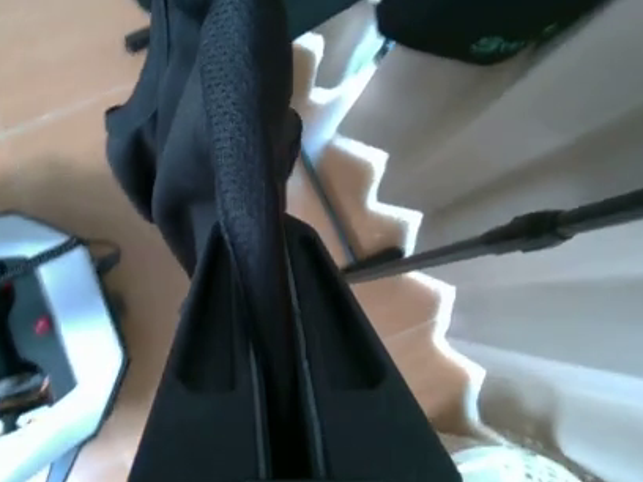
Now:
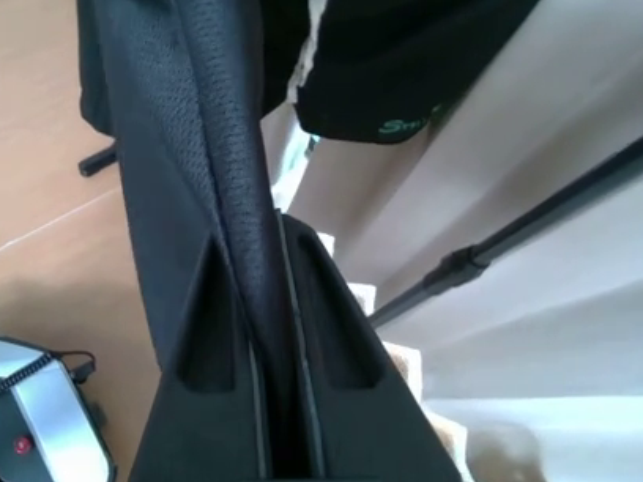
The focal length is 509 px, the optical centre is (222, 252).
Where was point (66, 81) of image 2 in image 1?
out of view
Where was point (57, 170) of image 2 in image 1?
[102, 42]
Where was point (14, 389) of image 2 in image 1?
[38, 270]
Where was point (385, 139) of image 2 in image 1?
[475, 58]
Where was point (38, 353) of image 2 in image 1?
[63, 237]
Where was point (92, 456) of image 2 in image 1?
[108, 344]
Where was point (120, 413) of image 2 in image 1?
[141, 307]
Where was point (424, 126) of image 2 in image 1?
[524, 49]
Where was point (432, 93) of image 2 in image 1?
[550, 10]
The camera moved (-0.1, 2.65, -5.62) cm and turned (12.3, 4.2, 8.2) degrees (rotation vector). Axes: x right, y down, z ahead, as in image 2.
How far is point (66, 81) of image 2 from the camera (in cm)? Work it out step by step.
In image 1: out of view, so can't triangulate
Estimated depth ≈ 139.9 cm
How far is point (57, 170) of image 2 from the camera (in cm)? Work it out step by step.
In image 1: (102, 42)
Lens distortion: small
Corrected for the turn = (102, 42) rotated by (-12.3, -4.2, -8.2) degrees = (50, 178)
Shift in y = 178 - 170 = 8 px, too small to triangulate
Estimated depth ≈ 131.7 cm
